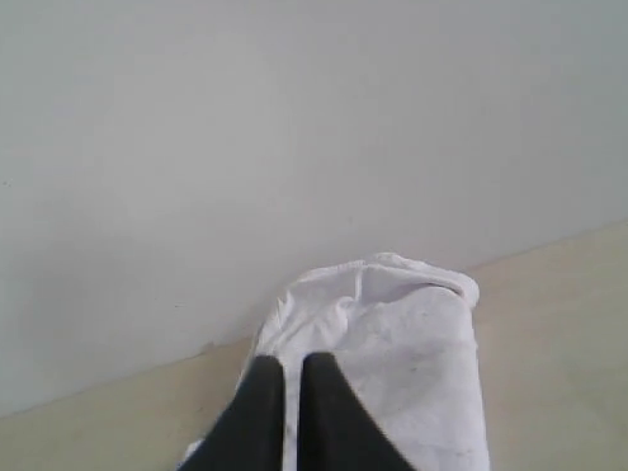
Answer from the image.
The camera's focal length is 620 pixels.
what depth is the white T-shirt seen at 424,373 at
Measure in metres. 0.469 m
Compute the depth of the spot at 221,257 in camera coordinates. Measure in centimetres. 68.4 cm
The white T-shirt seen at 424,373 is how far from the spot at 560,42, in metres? 0.335 m
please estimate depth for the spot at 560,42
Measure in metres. 0.585 m
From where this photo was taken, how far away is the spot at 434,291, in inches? 23.1 in
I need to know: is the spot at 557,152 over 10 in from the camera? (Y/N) Y
